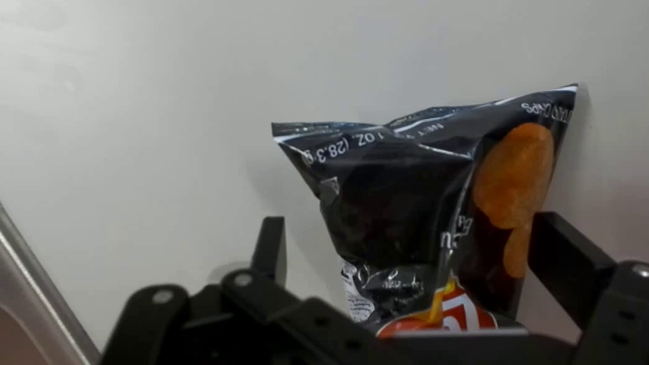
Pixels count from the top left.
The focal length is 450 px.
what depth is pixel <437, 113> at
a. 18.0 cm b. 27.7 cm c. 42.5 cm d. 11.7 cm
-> a
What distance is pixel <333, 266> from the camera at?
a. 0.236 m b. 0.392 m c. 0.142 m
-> a
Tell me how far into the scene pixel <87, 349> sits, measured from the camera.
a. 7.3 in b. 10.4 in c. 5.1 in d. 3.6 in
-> b
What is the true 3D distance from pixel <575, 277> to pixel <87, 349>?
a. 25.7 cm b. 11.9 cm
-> a
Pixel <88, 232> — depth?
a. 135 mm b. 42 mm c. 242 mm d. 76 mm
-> c
